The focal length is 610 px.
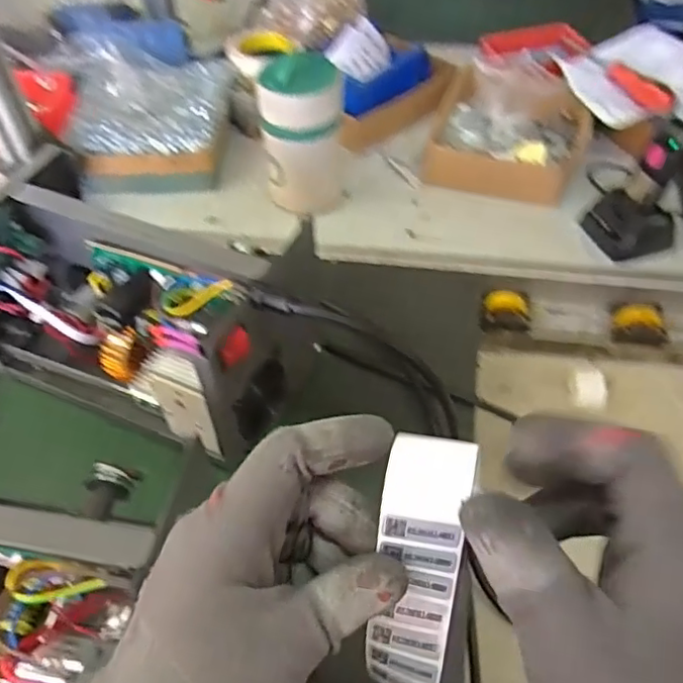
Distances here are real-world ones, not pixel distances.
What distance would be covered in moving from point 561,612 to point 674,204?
2.394 ft

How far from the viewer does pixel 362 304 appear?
710mm

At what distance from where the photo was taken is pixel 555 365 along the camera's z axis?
71.9cm

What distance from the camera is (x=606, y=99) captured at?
838 mm

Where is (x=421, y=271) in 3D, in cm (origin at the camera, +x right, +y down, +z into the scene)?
(9.2, -7.9, 70.6)

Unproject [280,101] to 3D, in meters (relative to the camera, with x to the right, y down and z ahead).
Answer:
(-0.066, -0.259, 0.683)

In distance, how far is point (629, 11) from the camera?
1.266 m

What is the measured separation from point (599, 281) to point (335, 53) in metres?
0.476

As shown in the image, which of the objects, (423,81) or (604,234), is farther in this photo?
(423,81)

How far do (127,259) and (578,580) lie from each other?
1.422 feet

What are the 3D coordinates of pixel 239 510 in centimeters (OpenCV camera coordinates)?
(-3.4, 5.6, 19.8)

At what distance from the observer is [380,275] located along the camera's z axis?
2.316ft

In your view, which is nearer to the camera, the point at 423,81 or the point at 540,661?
the point at 540,661

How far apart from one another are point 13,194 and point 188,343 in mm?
221

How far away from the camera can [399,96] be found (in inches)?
34.75

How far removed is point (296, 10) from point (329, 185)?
332mm

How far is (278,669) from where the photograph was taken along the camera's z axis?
18.4 cm

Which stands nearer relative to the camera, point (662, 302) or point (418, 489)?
point (418, 489)

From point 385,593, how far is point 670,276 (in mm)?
635

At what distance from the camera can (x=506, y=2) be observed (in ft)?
3.967

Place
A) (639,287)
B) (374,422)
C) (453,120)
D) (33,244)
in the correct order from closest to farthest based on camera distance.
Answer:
(374,422)
(33,244)
(639,287)
(453,120)

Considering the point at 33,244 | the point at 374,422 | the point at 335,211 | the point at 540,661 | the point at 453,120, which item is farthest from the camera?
the point at 453,120

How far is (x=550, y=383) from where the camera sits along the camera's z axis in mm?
696
